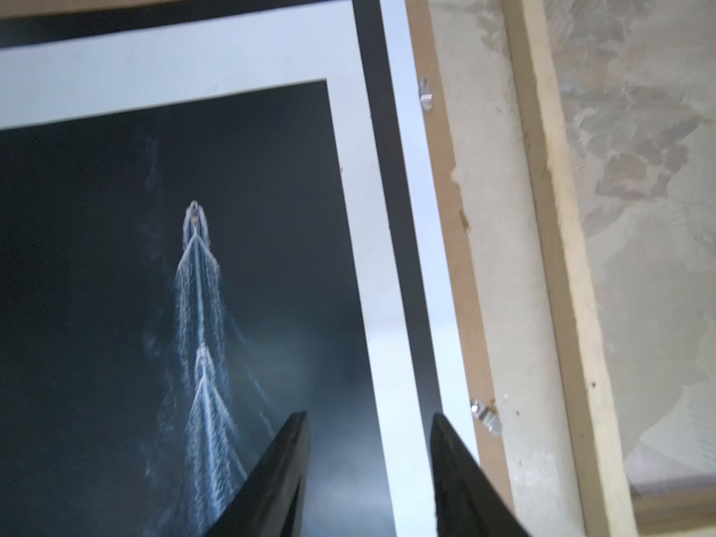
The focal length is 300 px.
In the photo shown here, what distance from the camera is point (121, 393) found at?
0.184m

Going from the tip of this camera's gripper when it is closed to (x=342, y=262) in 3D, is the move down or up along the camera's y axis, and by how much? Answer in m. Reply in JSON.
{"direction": "up", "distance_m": 0.052}

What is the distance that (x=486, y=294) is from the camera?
188 millimetres

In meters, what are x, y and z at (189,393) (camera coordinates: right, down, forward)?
(-0.100, 0.069, 0.183)

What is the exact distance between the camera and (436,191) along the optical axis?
191mm

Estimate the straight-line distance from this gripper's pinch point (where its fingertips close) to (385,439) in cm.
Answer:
9.6

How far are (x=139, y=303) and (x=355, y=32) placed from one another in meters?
0.216

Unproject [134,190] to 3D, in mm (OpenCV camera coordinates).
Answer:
(-142, -47, 195)

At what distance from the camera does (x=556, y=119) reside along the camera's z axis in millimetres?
175

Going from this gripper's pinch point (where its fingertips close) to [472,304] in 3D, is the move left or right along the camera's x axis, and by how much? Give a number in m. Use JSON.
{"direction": "right", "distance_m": 0.069}

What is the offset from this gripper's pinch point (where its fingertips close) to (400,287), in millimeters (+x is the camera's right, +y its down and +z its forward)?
(24, -37, 90)

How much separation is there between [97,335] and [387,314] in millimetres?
175

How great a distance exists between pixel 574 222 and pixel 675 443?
0.464 feet

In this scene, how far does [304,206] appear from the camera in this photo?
191mm

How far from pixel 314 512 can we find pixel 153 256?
17.2 centimetres

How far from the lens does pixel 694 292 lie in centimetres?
18.5

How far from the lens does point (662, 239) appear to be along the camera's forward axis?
188 mm

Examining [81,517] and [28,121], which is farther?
[28,121]

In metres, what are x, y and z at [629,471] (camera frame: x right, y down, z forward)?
(0.164, 0.114, 0.178)

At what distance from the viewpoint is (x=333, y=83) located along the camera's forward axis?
19.8cm

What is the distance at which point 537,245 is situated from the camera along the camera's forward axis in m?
0.189

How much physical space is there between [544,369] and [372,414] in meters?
0.109

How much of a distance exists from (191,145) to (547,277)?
242 millimetres
